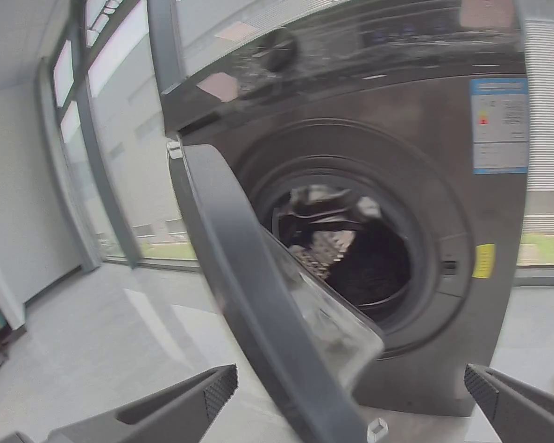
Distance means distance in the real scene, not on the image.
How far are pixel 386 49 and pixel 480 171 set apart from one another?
17.7 cm

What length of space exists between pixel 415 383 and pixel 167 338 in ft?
3.73

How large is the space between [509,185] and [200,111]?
0.47 meters

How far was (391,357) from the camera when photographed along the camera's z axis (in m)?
0.39

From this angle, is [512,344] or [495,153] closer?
[495,153]

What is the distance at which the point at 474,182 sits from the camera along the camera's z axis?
0.22 meters

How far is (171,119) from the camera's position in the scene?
17.89 inches

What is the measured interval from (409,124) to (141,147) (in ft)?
6.42

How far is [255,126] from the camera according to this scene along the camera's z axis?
1.185 ft

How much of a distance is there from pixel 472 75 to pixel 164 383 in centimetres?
122.0

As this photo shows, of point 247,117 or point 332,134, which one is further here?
point 247,117

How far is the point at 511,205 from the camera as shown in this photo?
201mm

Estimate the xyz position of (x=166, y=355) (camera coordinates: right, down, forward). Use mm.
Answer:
(-531, 580, 998)

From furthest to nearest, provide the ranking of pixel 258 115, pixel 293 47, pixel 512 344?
pixel 512 344 > pixel 258 115 > pixel 293 47

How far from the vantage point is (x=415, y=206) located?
11.04 inches

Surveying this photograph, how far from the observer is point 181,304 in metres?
1.41

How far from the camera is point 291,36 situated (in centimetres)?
28.4

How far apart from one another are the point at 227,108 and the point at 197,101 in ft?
0.24

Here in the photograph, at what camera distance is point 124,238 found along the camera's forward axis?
90.29 inches

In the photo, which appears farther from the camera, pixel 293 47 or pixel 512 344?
pixel 512 344

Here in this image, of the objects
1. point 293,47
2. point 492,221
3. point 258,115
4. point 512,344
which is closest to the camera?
point 492,221

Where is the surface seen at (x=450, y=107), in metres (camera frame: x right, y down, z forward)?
(0.181, -0.133, 0.210)

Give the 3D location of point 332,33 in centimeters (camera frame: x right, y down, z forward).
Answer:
(5.3, -23.0, 25.2)
